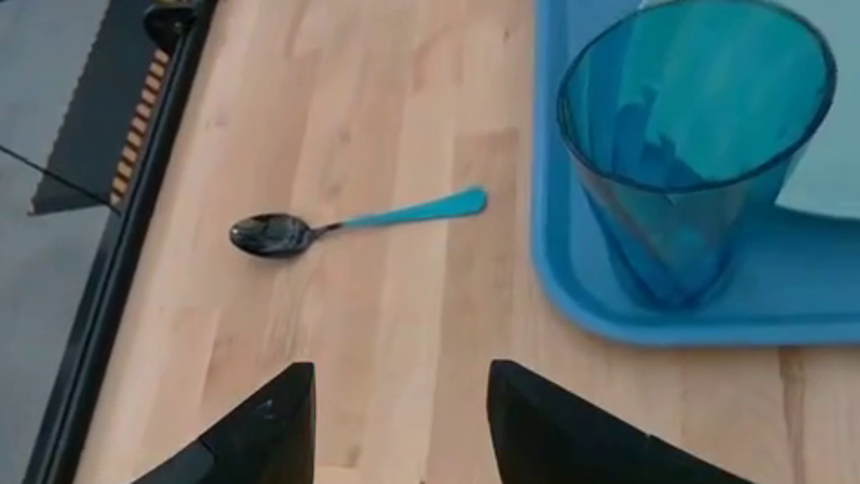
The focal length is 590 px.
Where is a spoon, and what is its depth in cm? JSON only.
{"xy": [274, 234], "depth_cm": 46.3}
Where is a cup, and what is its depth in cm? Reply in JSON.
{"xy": [697, 89], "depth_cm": 25.4}
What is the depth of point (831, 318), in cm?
29.2
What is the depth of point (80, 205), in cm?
200.3
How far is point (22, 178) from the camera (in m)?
2.232
